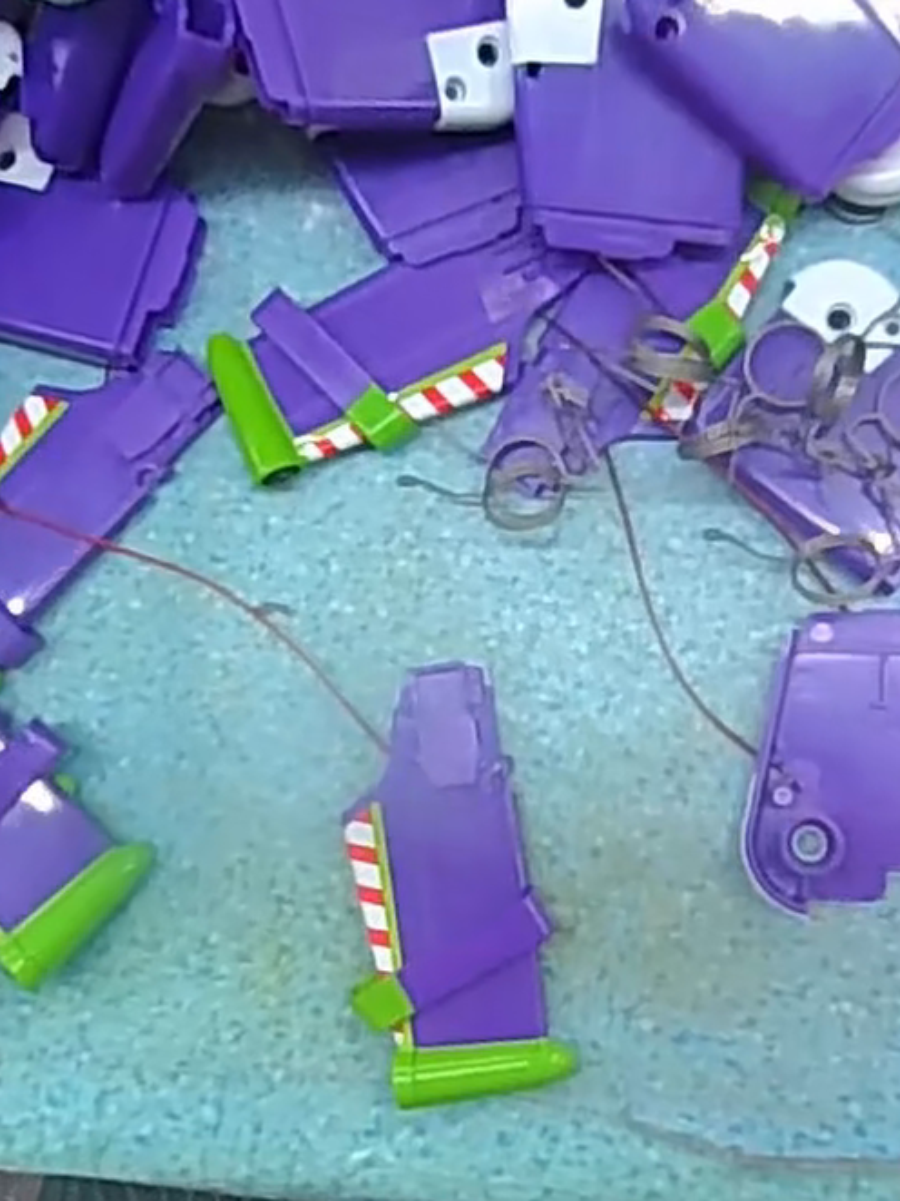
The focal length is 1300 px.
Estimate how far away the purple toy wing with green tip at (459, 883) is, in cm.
28.2
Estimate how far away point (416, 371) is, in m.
0.29
